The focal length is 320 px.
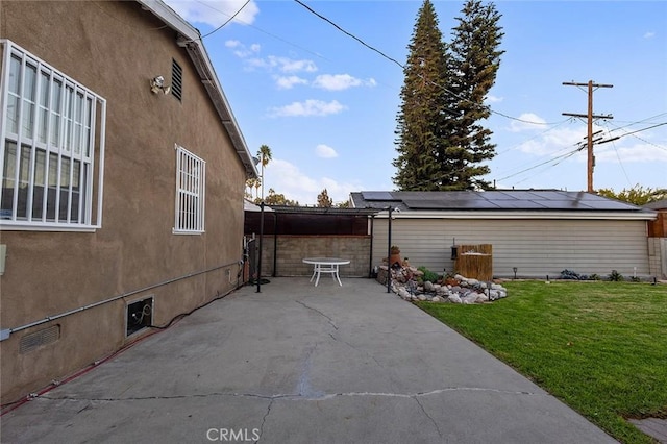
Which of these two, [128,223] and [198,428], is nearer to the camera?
[198,428]

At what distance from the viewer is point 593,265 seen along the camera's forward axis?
11.2m

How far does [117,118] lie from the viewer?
3.55 metres

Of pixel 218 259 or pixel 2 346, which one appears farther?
pixel 218 259

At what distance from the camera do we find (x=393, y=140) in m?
25.5

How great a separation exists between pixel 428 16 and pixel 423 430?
92.4 ft

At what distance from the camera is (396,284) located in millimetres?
8758

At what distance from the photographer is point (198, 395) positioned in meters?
2.62

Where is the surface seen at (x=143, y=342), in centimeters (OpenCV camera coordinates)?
(-235, 149, 396)

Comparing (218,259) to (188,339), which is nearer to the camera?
(188,339)

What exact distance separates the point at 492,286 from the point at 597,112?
13787mm

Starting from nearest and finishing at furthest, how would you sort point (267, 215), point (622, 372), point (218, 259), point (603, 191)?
point (622, 372) → point (218, 259) → point (267, 215) → point (603, 191)

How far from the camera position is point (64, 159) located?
9.48ft

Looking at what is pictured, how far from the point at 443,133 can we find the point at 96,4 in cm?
2293

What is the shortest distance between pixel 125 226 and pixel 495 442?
4.05 meters

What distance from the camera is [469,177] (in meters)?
22.2

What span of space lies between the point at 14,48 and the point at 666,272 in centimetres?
1621

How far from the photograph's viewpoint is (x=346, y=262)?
898 cm

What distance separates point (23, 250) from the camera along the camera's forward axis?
7.91 feet

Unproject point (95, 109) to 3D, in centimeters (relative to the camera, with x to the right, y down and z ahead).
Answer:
(-240, -113, 322)

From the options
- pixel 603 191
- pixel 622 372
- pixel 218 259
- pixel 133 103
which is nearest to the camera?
pixel 622 372

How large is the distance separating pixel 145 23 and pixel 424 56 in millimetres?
23008

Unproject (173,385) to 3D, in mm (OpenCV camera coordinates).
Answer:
(-1402, 1429, 2807)
